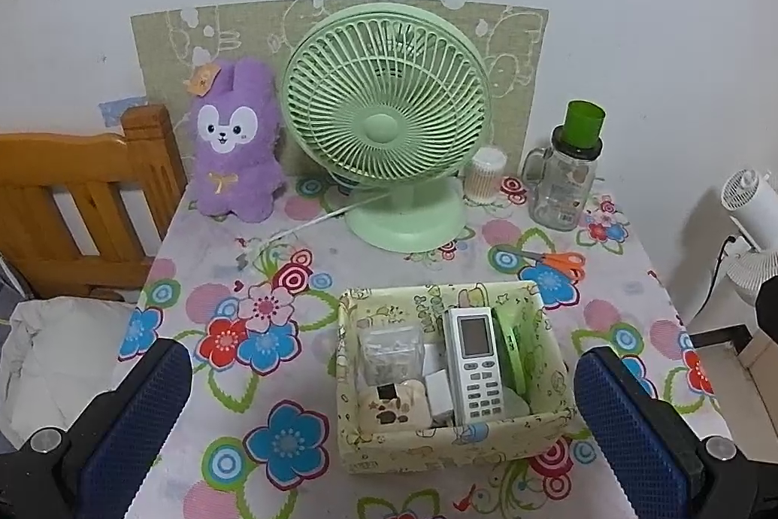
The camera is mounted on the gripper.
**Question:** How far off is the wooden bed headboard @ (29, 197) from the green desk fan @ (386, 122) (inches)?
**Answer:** ~28.8 inches.

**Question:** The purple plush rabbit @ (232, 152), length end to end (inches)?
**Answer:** ~8.9 inches.

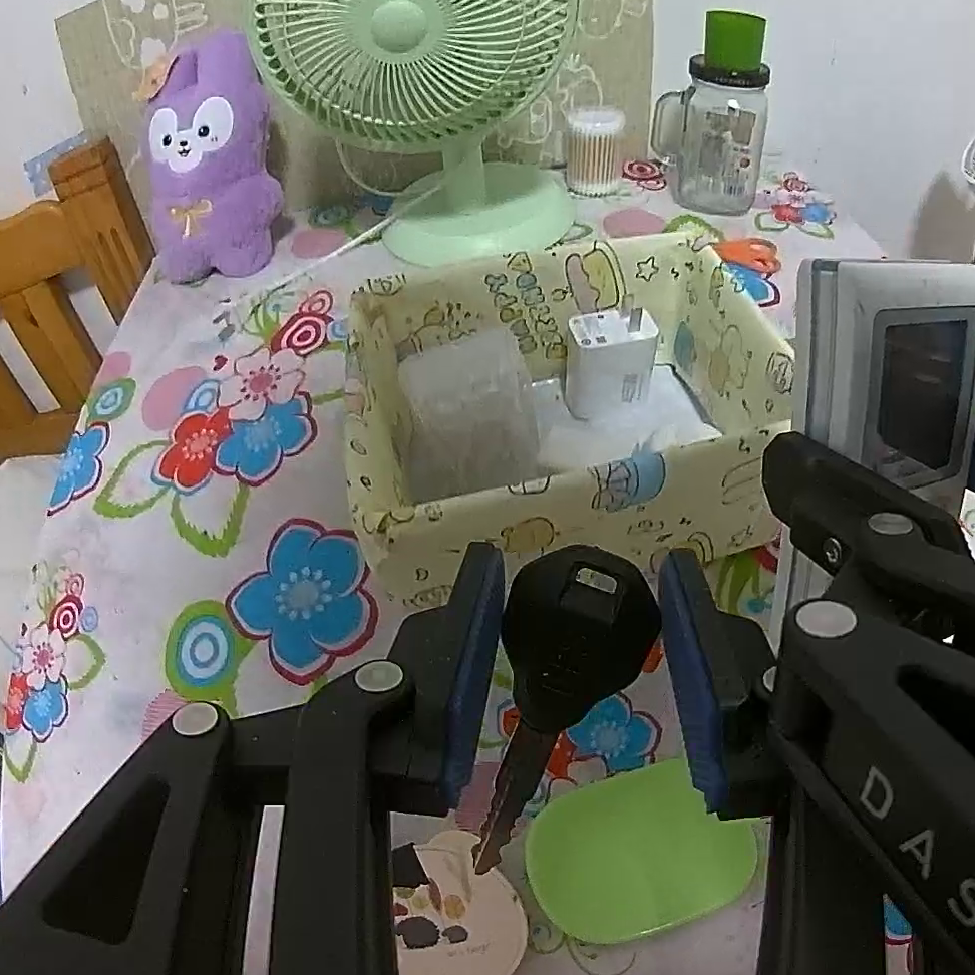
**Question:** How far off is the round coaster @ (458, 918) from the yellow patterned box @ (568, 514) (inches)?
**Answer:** ~6.8 inches.

